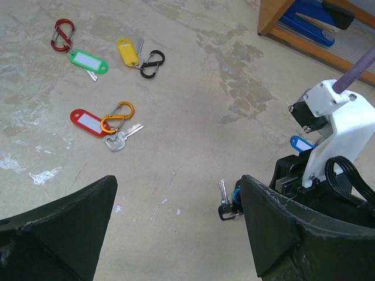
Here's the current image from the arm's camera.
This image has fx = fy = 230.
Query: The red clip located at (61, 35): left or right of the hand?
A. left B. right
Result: A
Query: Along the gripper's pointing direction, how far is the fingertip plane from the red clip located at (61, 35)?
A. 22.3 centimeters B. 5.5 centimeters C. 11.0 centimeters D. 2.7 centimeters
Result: A
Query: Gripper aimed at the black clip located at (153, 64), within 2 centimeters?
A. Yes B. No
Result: B
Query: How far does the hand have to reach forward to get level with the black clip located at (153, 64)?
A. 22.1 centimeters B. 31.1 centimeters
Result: A
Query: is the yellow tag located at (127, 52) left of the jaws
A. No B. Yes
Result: B
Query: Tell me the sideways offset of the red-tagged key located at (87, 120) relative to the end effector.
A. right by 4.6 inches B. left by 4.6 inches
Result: B
